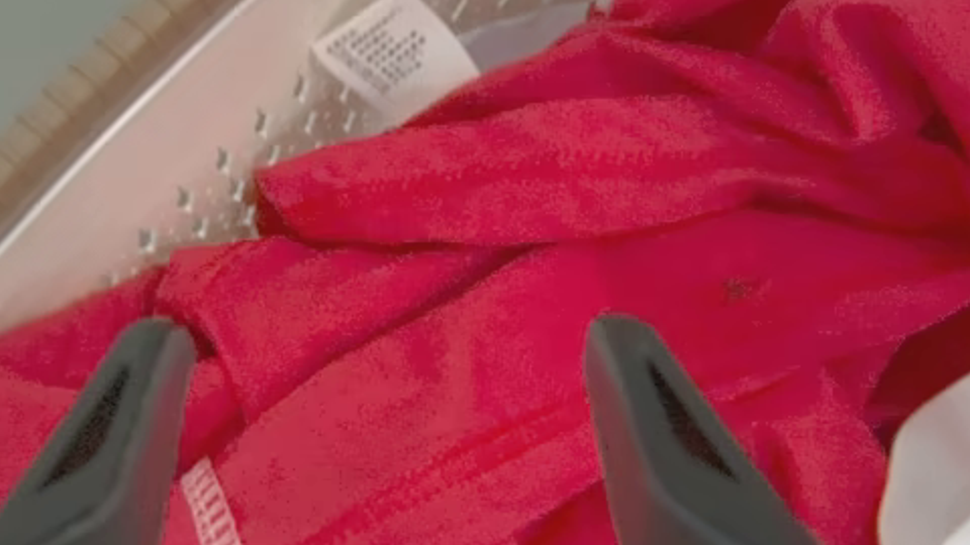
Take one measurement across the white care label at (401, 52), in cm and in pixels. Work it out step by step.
True size: about 2.9 cm
Edge pixels: (348, 88), (446, 23)
Size in pixels = sqrt((446 - 348)^2 + (88 - 23)^2) = 118 px
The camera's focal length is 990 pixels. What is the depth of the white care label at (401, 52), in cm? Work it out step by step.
Depth = focal length * true size / size in pixels = 990 * 2.9 / 118 = 24.3 cm
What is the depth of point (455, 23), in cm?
25.6
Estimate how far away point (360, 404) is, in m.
0.198
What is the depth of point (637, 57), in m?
0.210
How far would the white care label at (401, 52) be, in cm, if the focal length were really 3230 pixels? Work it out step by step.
Depth = focal length * true size / size in pixels = 3230 * 2.9 / 118 = 79.4 cm
